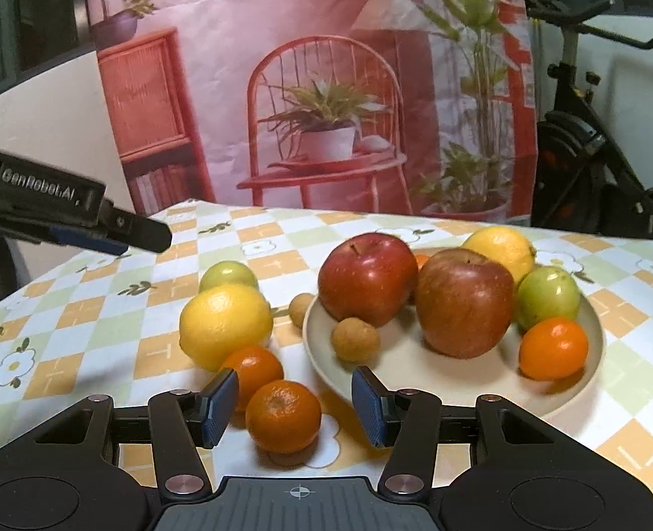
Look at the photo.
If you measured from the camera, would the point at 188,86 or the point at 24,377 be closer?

point at 24,377

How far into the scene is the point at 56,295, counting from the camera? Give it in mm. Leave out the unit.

378

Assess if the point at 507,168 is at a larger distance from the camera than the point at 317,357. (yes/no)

Yes

